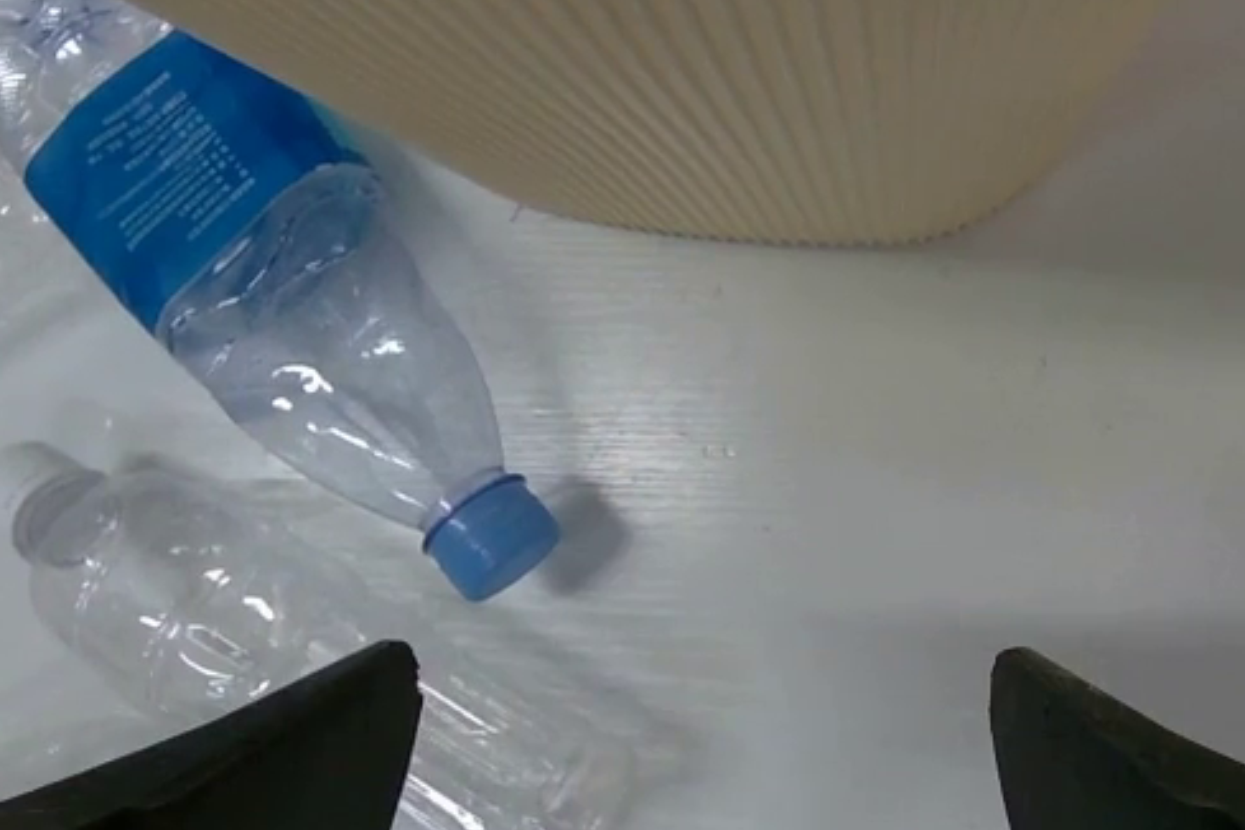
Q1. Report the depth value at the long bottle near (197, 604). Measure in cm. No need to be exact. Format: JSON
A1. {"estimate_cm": 31}

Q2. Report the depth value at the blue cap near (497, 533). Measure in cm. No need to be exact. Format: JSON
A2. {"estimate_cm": 26}

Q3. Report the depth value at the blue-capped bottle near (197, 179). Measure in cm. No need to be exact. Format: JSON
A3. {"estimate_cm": 27}

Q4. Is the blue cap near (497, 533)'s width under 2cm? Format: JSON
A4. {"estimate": false}

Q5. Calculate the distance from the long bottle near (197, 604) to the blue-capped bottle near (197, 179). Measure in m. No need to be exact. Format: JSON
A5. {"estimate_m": 0.13}

